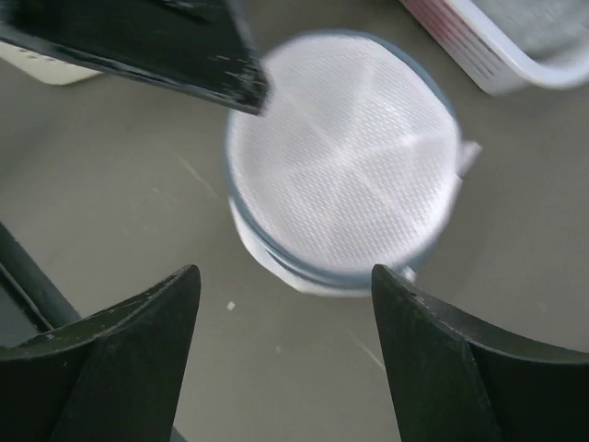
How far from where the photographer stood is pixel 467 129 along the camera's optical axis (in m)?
0.357

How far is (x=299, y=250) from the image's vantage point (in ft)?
0.743

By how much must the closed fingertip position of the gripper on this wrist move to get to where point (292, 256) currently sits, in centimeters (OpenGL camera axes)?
(0.2, 0.0, -7.5)

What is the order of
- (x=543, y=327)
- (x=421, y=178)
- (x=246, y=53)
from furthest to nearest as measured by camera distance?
(x=543, y=327)
(x=421, y=178)
(x=246, y=53)

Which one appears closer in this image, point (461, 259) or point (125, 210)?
point (461, 259)

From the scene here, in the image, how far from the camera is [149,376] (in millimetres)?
94

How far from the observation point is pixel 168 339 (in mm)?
108

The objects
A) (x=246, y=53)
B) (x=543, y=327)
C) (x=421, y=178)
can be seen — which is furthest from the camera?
(x=543, y=327)

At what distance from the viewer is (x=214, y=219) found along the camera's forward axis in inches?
14.37

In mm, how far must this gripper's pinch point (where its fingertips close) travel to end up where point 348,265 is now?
91

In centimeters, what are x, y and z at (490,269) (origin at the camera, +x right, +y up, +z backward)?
(18.5, -4.3, -33.9)

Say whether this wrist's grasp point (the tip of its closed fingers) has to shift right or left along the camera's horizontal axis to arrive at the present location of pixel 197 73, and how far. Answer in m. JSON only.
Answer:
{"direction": "left", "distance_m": 0.028}

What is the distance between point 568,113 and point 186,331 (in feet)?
1.342

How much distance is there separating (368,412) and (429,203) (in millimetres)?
211

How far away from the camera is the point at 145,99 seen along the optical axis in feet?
1.271

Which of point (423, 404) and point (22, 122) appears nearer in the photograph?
point (423, 404)

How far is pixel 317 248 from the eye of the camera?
0.231 m

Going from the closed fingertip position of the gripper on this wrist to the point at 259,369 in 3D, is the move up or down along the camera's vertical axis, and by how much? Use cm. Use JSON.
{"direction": "down", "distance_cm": 11.9}

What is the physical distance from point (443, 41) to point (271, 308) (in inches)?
12.17

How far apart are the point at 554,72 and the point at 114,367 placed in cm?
31.6

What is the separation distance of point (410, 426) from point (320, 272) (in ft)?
0.428

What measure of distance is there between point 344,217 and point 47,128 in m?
0.356

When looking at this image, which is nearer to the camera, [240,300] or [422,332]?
[422,332]

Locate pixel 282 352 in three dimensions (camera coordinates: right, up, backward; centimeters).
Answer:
(-1.2, -12.2, -34.4)

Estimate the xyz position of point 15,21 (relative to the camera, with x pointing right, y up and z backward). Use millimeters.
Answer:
(-63, 46, -81)

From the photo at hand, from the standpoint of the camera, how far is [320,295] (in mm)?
348

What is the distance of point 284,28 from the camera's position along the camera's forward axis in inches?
15.16
